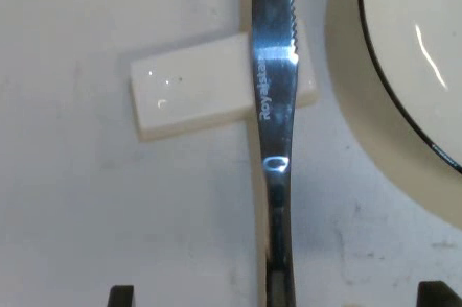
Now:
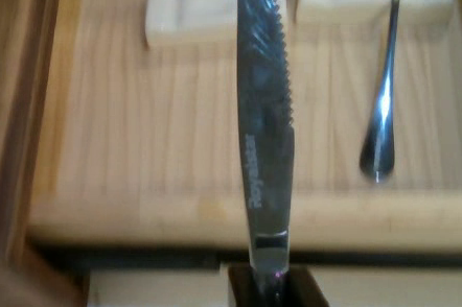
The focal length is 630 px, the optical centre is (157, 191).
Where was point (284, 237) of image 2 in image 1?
moved
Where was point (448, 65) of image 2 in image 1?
out of view
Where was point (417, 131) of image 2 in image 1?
out of view
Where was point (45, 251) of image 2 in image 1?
out of view
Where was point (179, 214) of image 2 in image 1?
out of view
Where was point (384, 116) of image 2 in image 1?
out of view
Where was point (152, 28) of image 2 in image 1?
out of view
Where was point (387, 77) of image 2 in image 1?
out of view
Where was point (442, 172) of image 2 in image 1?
out of view
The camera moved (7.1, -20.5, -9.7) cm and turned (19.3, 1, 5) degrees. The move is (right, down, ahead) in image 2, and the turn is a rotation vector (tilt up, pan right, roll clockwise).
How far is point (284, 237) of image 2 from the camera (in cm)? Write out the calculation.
In image 1: it moved, so can't triangulate
Estimated depth ≈ 16.9 cm
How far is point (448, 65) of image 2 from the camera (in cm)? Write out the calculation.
In image 1: out of view, so can't triangulate
Estimated depth ≈ 43.3 cm
